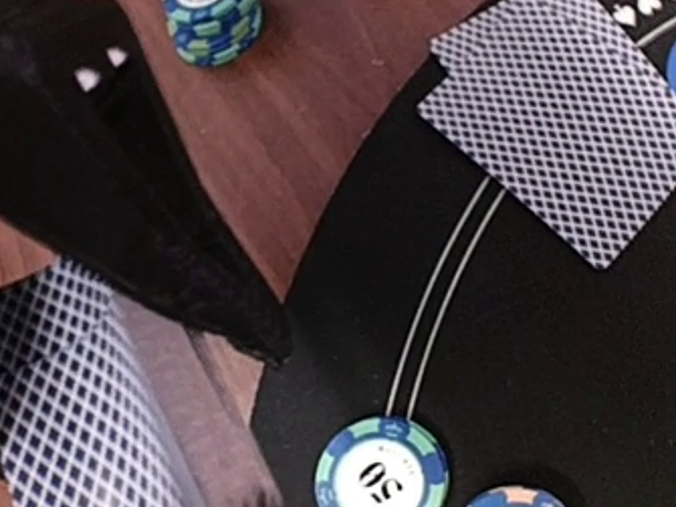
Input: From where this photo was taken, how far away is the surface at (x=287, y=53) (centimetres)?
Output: 26.5 centimetres
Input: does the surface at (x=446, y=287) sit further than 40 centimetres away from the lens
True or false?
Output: False
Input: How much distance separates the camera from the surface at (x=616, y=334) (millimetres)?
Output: 198 millimetres
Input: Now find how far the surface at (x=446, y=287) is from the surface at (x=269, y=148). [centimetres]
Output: 8.7 centimetres
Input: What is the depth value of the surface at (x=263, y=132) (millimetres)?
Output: 257 millimetres
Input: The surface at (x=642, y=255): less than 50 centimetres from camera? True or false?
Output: True
